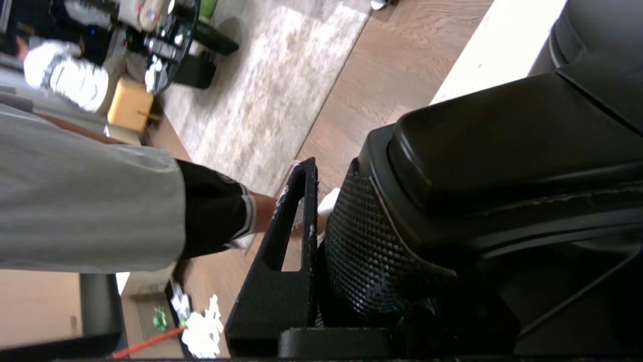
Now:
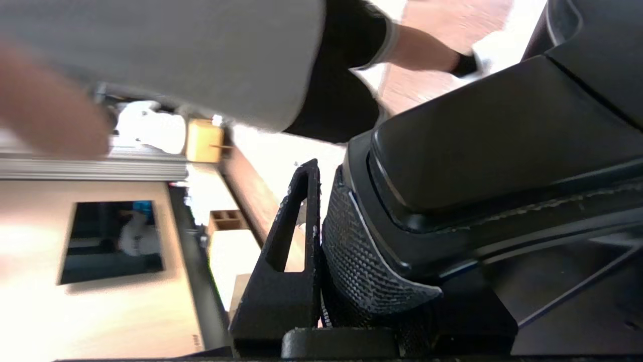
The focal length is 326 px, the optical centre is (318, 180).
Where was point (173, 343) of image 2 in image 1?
[44, 322]
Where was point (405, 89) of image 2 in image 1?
[350, 99]
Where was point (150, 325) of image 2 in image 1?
[18, 300]
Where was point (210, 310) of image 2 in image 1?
[99, 290]
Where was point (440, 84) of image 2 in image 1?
[383, 103]
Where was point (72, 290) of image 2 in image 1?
out of view
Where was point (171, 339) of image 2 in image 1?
[43, 318]
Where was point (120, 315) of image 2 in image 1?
out of view
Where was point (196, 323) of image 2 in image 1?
[79, 303]
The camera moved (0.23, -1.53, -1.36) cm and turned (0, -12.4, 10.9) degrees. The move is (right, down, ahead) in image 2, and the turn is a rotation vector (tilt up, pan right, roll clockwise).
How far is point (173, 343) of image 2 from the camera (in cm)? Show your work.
Same point in image 1: (44, 322)
Lens distortion: small
With the camera's turn undone = (44, 322) rotated by (0, 12.4, -10.9) degrees = (173, 341)
Shift in y = 341 - 343 = -2 px, too small to triangulate
Depth ≈ 216.5 cm
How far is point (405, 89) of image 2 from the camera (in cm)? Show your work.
Same point in image 1: (350, 99)
Lens distortion: small
With the camera's turn undone = (350, 99) rotated by (0, 12.4, -10.9) degrees = (407, 84)
Shift in y = 84 - 89 = -5 px, too small to triangulate
Depth ≈ 161.7 cm
